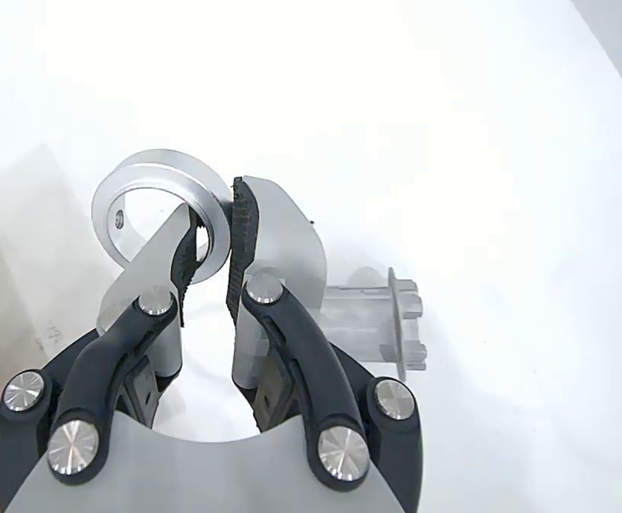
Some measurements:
- In the actual world, the point at (14, 8) is how far from the point at (441, 488)? (in cm) Just the number.
= 170.0
- At what distance from the camera does the point at (14, 8) appear? (in cm) Just the number.
= 84.5
- The point at (77, 129) — depth? (in cm) Just the number.
= 84.2
- Give the depth of the point at (445, 494) relative to the camera. (in cm) Just the number.
= 89.2
- What depth does the camera see the point at (74, 177) at? (in cm) Just the number.
= 84.9
- How far does the point at (441, 488) lie from the point of view of this shot? (in cm) Just the number.
= 89.2
